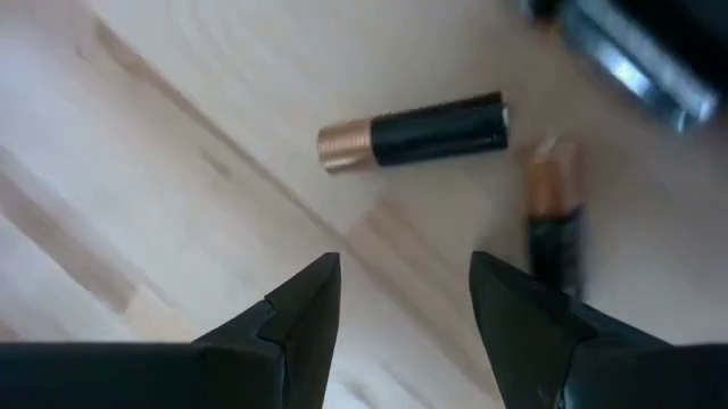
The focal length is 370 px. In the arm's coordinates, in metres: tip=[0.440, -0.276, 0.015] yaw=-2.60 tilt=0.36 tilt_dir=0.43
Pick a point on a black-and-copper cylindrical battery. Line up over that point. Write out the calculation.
Black-and-copper cylindrical battery: pixel (458, 128)
Going straight down, the gripper lands at: (411, 259)
Error right in the picture ≈ 0.013 m
Error up in the picture ≈ 0.043 m
Picture right, in the arm's axes = (cos(yaw), sin(yaw)) = (cos(-2.60), sin(-2.60)) = (-0.857, -0.516)
Picture up, in the arm's axes = (-sin(yaw), cos(yaw)) = (0.516, -0.857)
Move = error right × picture right + error up × picture up = 0.013 × (-0.857, -0.516) + 0.043 × (0.516, -0.857) = (0.011, -0.044) m
New position = tip + move = (0.440, -0.276) + (0.011, -0.044) = (0.451, -0.320) m
Distance to move = √(0.011² + (-0.044)²) = 0.045 m
Lined up to begin with (within 0.02 m)? 0.045 ≥ 0.02, so no
